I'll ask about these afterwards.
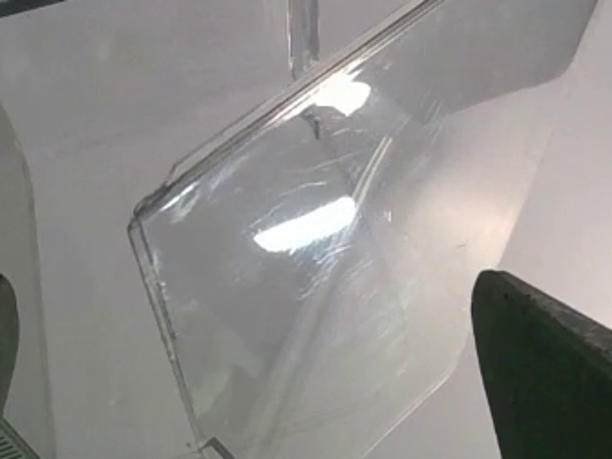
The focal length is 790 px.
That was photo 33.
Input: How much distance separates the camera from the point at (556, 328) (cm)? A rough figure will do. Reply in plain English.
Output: About 11 centimeters from the camera.
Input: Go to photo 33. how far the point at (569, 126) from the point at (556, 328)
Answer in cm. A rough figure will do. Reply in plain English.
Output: Looks like 47 centimeters.
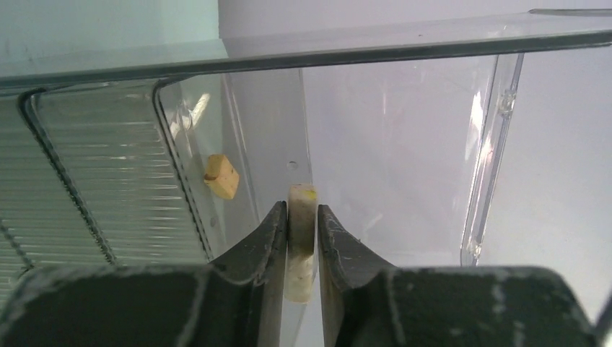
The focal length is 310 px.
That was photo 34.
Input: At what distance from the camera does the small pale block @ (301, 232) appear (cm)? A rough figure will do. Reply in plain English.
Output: About 13 centimeters from the camera.
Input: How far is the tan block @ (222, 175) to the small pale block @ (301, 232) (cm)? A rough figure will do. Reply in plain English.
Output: I get 10 centimeters.
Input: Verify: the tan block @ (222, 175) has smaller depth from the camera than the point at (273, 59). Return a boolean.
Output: False
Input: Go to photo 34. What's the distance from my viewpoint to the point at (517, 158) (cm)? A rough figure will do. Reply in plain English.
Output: That's 46 centimeters.
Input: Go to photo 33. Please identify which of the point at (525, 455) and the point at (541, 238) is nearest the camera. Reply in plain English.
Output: Closer: the point at (525, 455)
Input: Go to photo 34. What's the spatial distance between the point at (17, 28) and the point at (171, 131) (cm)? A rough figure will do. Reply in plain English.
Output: ~18 centimeters
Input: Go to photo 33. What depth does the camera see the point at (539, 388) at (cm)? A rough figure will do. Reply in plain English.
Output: About 12 centimeters from the camera.
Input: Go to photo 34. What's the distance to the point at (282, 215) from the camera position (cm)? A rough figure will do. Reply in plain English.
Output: About 12 centimeters.
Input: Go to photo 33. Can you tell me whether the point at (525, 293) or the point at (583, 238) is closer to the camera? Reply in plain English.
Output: The nearer one is the point at (525, 293).
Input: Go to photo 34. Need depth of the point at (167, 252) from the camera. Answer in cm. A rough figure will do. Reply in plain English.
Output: I'd estimate 13 centimeters.
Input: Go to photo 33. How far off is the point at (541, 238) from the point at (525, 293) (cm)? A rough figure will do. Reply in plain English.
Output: Roughly 46 centimeters.
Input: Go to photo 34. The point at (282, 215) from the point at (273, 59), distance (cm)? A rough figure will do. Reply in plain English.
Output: Around 6 centimeters, point to point.
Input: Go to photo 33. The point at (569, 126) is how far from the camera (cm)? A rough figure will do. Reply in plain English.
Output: Its depth is about 55 centimeters.
